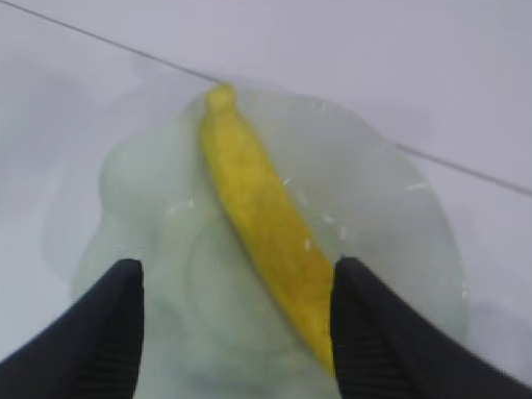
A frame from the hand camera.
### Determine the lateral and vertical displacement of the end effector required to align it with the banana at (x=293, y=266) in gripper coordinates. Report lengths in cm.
3.3 centimetres right, 8.9 centimetres down.

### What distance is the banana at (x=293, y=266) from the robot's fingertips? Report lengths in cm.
About 17.8 centimetres.

